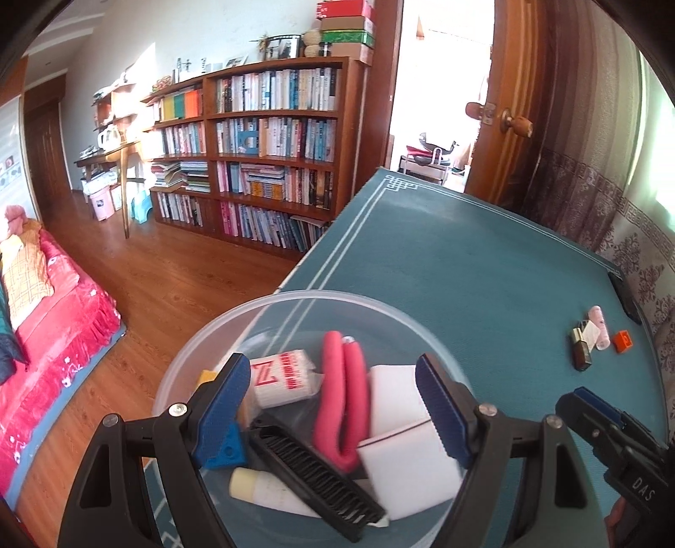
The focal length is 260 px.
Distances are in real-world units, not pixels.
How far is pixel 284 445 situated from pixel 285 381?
43 mm

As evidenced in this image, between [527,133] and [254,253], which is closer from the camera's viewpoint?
[527,133]

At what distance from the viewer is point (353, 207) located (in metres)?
0.413

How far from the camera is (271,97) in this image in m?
0.973

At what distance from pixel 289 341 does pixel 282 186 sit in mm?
1216

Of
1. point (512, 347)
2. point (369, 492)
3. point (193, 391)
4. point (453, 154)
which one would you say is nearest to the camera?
point (369, 492)

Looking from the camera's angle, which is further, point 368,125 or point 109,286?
point 109,286

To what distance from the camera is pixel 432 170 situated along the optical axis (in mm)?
2554

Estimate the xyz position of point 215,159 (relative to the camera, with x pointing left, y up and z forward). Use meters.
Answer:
(0.673, 0.742, 1.248)

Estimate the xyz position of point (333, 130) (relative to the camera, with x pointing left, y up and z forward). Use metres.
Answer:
(-0.003, 0.702, 0.998)

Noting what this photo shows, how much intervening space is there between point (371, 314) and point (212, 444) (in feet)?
0.553

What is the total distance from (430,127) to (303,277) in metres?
2.967

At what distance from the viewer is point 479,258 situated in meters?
0.338

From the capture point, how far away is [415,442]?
116 millimetres

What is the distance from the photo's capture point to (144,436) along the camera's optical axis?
0.180 ft

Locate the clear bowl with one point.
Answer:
(270,308)

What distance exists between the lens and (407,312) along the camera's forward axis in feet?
0.844

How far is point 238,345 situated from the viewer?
0.208m
